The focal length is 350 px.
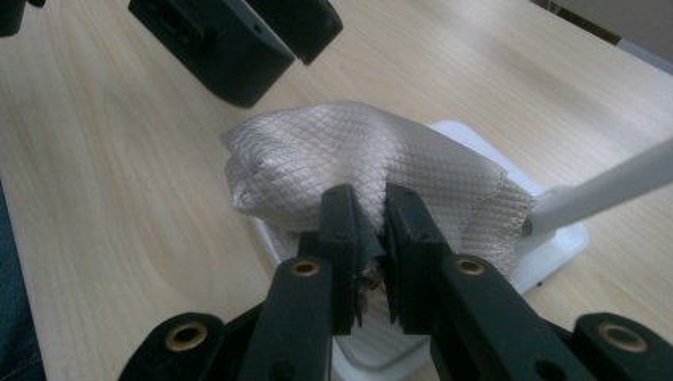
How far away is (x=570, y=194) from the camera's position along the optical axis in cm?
14.4

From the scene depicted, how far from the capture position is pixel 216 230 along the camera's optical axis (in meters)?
0.18

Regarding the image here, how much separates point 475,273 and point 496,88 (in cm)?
30.4

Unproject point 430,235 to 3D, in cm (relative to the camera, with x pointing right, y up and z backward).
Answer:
(2.0, -1.0, -7.3)

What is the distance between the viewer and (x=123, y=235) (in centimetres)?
17.6

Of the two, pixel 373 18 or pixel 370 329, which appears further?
pixel 373 18

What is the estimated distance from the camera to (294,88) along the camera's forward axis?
0.894 feet

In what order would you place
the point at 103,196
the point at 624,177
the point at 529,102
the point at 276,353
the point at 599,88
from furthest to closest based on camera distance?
the point at 599,88 → the point at 529,102 → the point at 103,196 → the point at 624,177 → the point at 276,353

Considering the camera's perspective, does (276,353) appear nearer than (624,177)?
Yes

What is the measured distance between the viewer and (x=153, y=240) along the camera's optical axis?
17.7cm

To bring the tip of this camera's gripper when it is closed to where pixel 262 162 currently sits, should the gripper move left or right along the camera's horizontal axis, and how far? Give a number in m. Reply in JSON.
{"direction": "left", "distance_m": 0.029}

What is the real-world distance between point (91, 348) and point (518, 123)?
320 mm

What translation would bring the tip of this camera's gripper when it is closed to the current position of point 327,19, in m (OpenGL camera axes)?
(-0.012, 0.074, -0.022)

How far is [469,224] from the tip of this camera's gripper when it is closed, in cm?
3.8

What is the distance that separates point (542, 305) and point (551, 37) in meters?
0.37

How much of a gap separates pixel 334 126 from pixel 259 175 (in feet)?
0.09

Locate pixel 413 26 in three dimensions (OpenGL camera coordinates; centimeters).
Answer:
(8.4, 17.8, -37.3)

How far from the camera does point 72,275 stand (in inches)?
6.31

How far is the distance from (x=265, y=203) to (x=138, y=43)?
261 millimetres

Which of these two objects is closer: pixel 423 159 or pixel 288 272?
pixel 288 272

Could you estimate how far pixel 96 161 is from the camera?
202 mm

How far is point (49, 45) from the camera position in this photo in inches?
10.30

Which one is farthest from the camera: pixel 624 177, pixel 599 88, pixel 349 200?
pixel 599 88

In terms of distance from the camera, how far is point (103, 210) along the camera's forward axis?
183 mm

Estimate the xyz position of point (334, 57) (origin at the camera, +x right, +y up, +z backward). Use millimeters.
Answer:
(-2, 119, -310)

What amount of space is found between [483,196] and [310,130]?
2.41 inches

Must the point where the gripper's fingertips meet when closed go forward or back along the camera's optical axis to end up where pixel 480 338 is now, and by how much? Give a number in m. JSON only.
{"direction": "back", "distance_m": 0.061}
